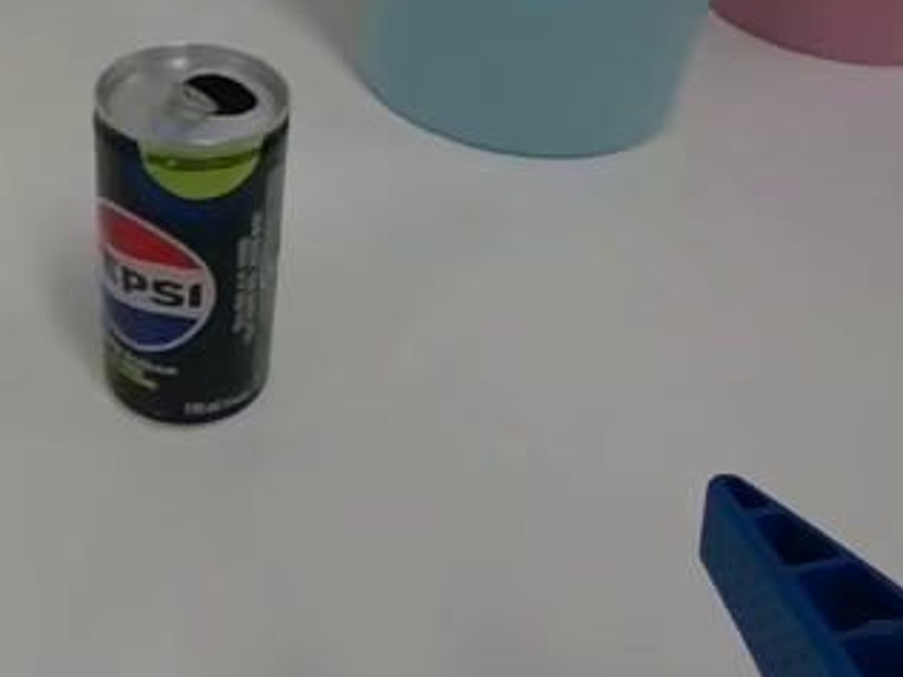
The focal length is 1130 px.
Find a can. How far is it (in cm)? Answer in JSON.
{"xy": [190, 169], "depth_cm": 28.4}
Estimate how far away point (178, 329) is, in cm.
31.6
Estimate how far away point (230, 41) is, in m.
0.543
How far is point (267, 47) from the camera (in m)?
0.541
